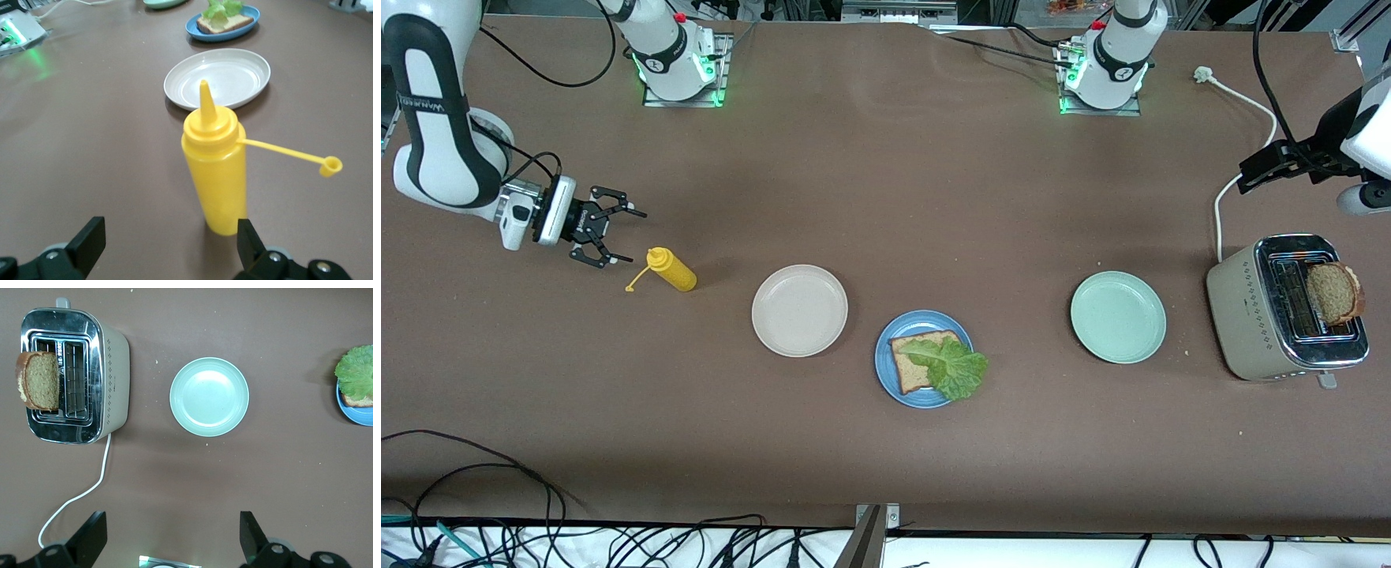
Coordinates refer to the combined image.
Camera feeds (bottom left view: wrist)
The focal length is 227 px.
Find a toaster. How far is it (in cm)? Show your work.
Location: (111, 375)
Edges: (75, 309), (75, 444)
Span in pixels = 444 - 309 = 135 px
True span: about 24.4 cm
Distance = focal length * true span / span in pixels = 227 * 24.4 / 135 = 41.0 cm
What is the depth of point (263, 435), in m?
0.606
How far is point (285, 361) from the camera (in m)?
0.564
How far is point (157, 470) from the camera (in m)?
0.642
